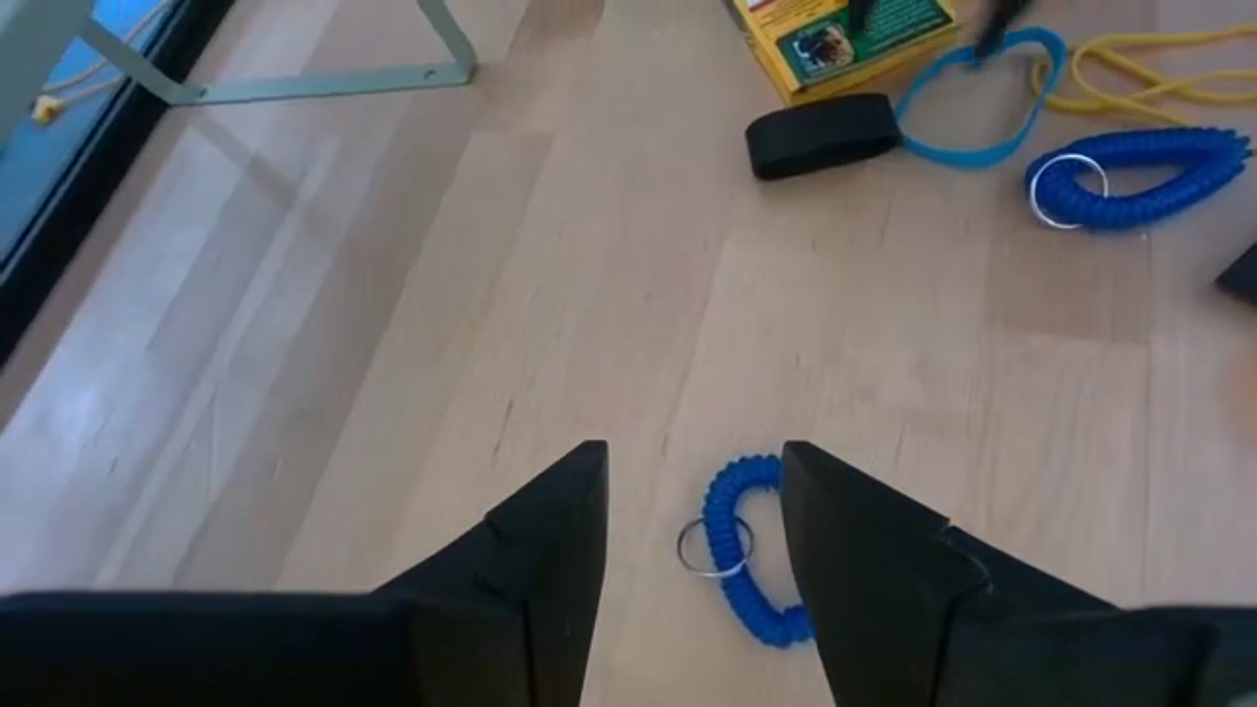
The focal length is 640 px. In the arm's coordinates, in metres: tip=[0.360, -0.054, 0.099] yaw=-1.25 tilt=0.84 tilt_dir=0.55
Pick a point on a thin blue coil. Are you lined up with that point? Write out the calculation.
Thin blue coil: at (753, 474)
Spot straight below the gripper: (749, 562)
Offset right in the image ≈ 0.004 m
Offset up in the image ≈ 0.028 m
Image right, in the arm's axes = (cos(yaw), sin(yaw)) = (cos(-1.25), sin(-1.25)) = (0.315, -0.949)
Image up, in the arm's axes = (-sin(yaw), cos(yaw)) = (0.949, 0.315)
Move = offset right · image right + offset up · image up = 0.004 · (0.315, -0.949) + 0.028 · (0.949, 0.315) = (0.028, 0.005) m
Goal = tip + move = (0.360, -0.054) + (0.028, 0.005) = (0.388, -0.049) m
Distance to move = √(0.028² + 0.005²) = 0.028 m
Lined up (within 0.02 m)? 0.028 ≥ 0.02, so no
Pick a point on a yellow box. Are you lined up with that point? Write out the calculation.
Yellow box: at (818, 59)
Spot straight below the gripper: (749, 562)
Offset right in the image ≈ 0.047 m
Offset up in the image ≈ 0.194 m
Image right, in the arm's axes = (cos(yaw), sin(yaw)) = (cos(-1.25), sin(-1.25)) = (0.315, -0.949)
Image up, in the arm's axes = (-sin(yaw), cos(yaw)) = (0.949, 0.315)
Move = offset right · image right + offset up · image up = 0.047 · (0.315, -0.949) + 0.194 · (0.949, 0.315) = (0.199, 0.017) m
Goal = tip + move = (0.360, -0.054) + (0.199, 0.017) = (0.559, -0.037) m
Distance to move = √(0.199² + 0.017²) = 0.200 m
Lined up (within 0.02 m)? 0.200 ≥ 0.02, so no
